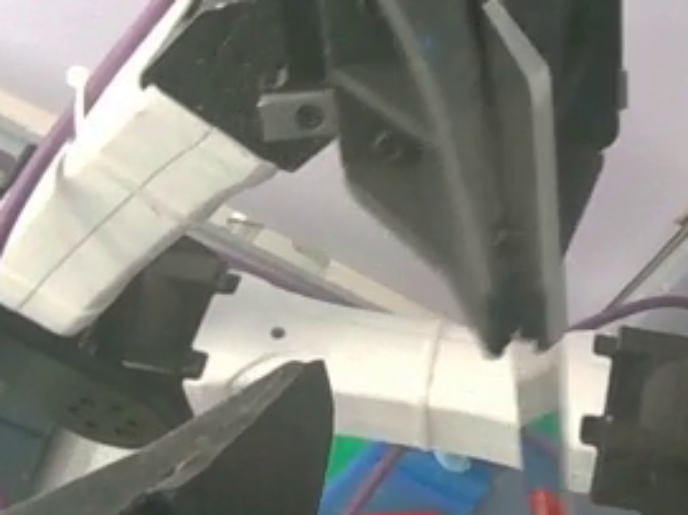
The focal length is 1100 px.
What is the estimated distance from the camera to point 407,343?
1.706 ft

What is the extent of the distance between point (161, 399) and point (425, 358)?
0.391 feet

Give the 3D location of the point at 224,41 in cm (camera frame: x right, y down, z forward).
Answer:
(-3.4, -6.5, 34.4)

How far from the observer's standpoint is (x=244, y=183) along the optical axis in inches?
15.87

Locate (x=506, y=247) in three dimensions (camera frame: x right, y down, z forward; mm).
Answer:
(26, -2, 175)

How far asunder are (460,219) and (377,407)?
342mm

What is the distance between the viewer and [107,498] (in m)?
0.103

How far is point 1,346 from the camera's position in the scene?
507 millimetres

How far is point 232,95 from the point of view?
36.3 centimetres

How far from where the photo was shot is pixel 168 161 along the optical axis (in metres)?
0.405

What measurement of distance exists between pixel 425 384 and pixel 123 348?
0.443 ft

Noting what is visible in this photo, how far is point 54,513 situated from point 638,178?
0.751 m

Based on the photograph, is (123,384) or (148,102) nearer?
(148,102)

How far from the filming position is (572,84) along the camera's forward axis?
0.224 metres

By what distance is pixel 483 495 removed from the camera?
0.931 metres

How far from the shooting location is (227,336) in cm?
53.3

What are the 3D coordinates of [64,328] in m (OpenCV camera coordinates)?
(-0.115, 0.030, 0.507)

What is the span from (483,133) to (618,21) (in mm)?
66

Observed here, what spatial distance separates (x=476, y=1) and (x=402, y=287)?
698 mm
